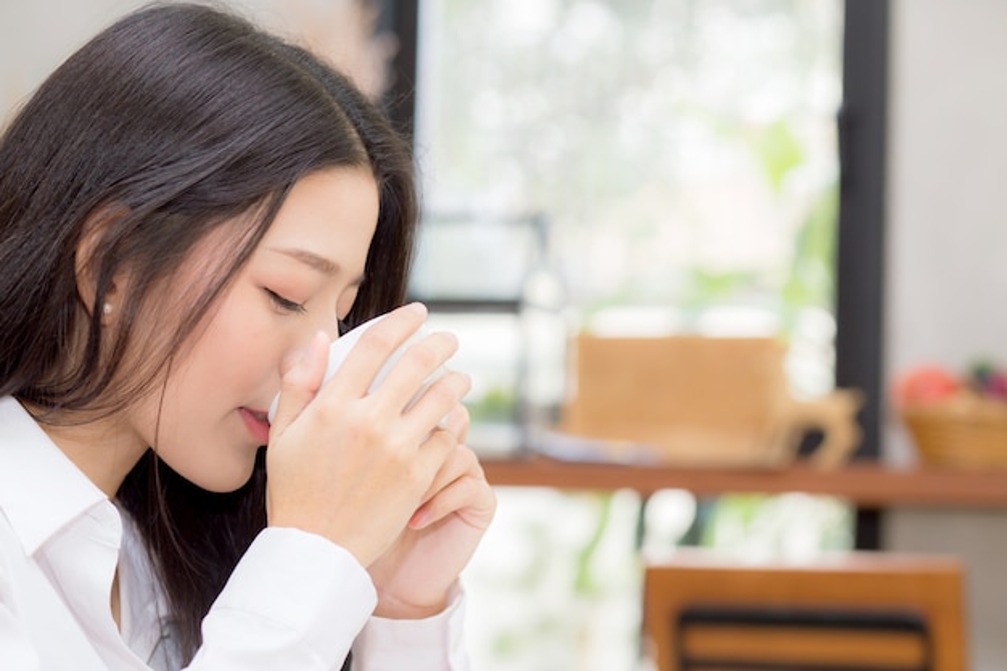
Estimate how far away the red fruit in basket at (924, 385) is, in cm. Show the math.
Edge pixels: (895, 391), (961, 381)
Physical span ≈ 12.2 cm
Apparent span = √((961 − 895)² + (391 − 381)²) = 67 px
Focal length ≈ 1440 px
Depth = focal length × physical span ÷ apparent span = 1440 × 12.2 ÷ 67 = 262.2 cm
